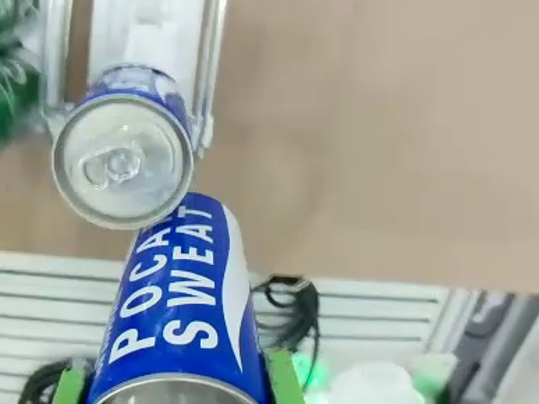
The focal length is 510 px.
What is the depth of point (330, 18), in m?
0.29
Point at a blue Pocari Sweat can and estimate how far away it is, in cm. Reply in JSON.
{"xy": [176, 321], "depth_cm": 12.9}
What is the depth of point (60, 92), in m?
0.29
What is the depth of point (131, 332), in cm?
12.8
